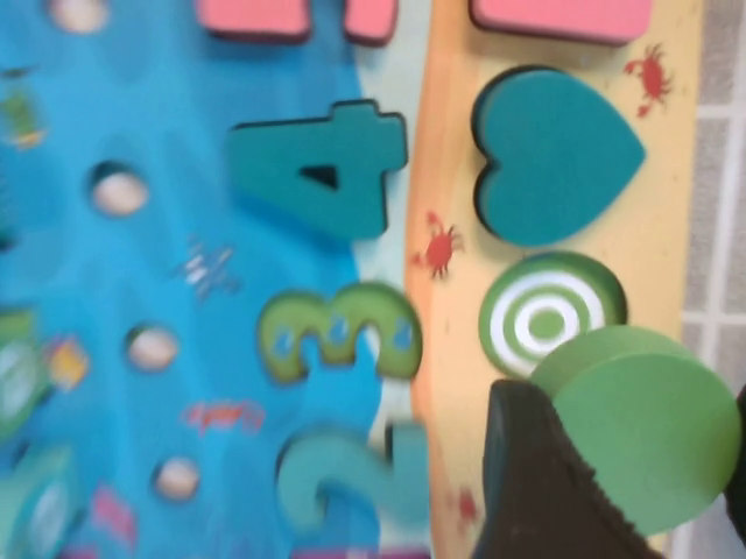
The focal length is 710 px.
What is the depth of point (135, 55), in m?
0.145
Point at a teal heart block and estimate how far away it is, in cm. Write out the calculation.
Position in the image: (563, 154)
Opposite edges: (478, 215), (599, 94)
Size in pixels = √((599 − 478)² + (215 − 94)²) = 171 px
Actual size ≈ 3.4 cm
Depth = focal length × actual size ÷ size in pixels = 710 × 3.4 ÷ 171 = 14.1 cm
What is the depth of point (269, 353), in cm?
16.9
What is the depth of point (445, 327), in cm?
16.5
